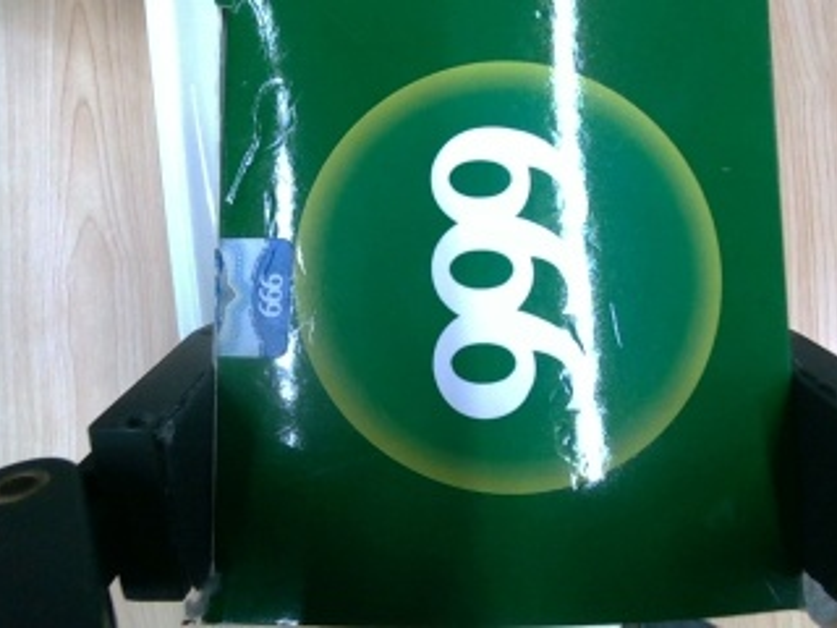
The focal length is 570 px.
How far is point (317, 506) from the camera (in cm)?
7.5
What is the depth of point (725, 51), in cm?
7.7
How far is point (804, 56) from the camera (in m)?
0.328
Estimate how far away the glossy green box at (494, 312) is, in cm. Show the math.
Real size ≈ 7.6 cm
Endpoints: (221, 312), (783, 312)
Apparent size = 783 - 221 = 562 px
Depth = focal length * real size / apparent size = 570 * 7.6 / 562 = 7.7 cm
